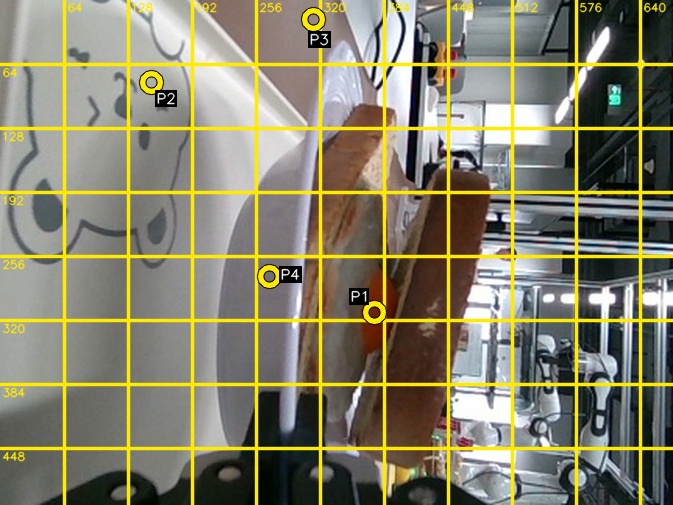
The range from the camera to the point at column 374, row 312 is 18.8 cm.
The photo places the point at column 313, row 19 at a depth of 48.7 cm.
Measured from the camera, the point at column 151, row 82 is 23.7 cm away.
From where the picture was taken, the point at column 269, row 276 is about 16.1 cm away.
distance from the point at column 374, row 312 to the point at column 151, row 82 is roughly 13.1 cm
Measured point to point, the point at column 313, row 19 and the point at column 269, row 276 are 38.1 cm apart.
